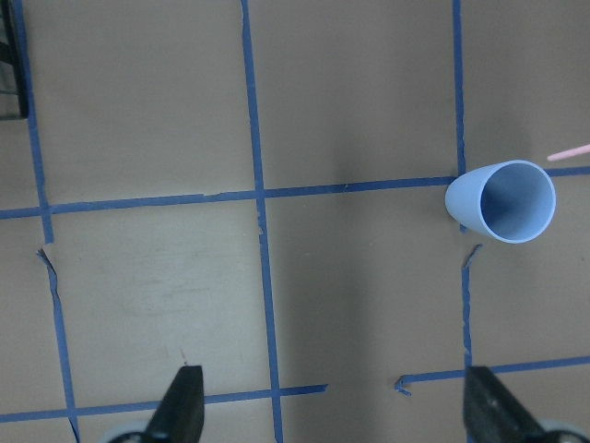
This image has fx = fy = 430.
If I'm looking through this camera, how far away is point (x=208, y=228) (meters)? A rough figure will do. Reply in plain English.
Point (x=208, y=228) sits about 0.49 meters away.
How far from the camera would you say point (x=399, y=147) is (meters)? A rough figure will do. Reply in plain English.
It's roughly 0.50 meters from the lens.
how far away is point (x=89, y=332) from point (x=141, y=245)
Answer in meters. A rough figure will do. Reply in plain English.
It's about 0.12 meters.
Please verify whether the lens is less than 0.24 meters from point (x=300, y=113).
no
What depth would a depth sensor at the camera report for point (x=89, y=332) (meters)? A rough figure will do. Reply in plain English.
0.49 meters from the camera.
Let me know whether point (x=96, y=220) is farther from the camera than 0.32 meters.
yes
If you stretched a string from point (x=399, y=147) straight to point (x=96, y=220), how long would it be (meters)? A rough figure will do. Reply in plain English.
They're about 0.36 meters apart.
